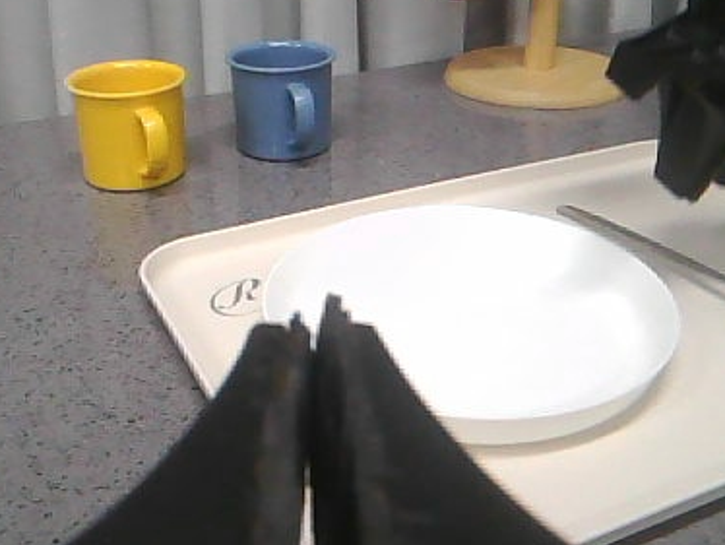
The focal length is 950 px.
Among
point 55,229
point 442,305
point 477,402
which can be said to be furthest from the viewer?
point 55,229

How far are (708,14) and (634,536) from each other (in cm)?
22.8

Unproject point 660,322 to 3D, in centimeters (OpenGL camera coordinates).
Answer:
(13.0, -2.1, -43.0)

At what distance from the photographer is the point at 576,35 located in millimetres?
944

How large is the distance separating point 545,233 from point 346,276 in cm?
10.9

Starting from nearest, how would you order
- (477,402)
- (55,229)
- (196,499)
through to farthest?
1. (196,499)
2. (477,402)
3. (55,229)

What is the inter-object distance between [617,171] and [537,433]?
0.299 metres

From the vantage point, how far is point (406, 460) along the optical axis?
0.286 ft

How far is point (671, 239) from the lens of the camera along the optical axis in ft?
1.774

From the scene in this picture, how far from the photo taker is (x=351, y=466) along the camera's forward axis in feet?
0.291

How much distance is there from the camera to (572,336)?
445 millimetres

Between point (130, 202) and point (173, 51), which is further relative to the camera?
point (173, 51)

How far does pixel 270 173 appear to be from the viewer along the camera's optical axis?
0.638 m

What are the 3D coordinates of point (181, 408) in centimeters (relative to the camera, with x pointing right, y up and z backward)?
(-7.6, -5.6, -40.3)

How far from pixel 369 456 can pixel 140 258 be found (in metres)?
0.457

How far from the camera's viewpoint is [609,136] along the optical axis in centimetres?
69.2

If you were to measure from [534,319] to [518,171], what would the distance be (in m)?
0.166

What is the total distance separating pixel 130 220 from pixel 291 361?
480mm

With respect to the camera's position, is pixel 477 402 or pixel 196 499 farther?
pixel 477 402

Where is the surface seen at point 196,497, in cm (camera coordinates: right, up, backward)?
(-1.3, -1.8, -7.8)

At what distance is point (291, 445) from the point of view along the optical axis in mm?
91

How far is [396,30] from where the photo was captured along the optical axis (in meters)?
0.860
